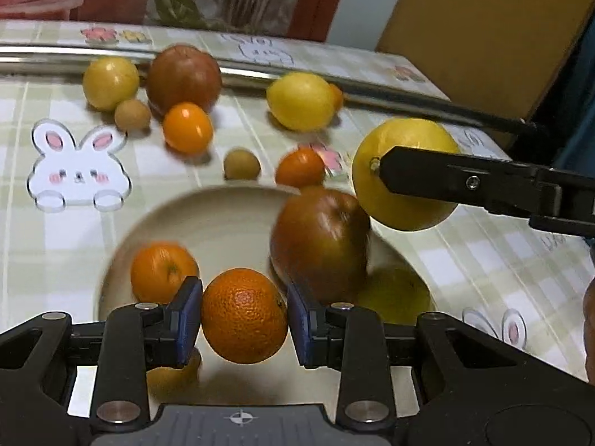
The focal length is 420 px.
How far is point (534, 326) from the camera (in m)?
0.262
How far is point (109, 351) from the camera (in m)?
0.078
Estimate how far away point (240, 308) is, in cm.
12.7
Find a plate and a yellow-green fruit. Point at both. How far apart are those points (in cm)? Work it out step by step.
Plate: at (223, 224), depth ≈ 24.8 cm
Yellow-green fruit: at (302, 99), depth ≈ 34.1 cm
Difference across the image ≈ 11.1 cm
Depth difference = 34.1 - 24.8 = 9.3 cm
Total distance = sqrt(difference across the image^2 + depth difference^2) = sqrt(11.1^2 + 9.3^2) = 14.5 cm
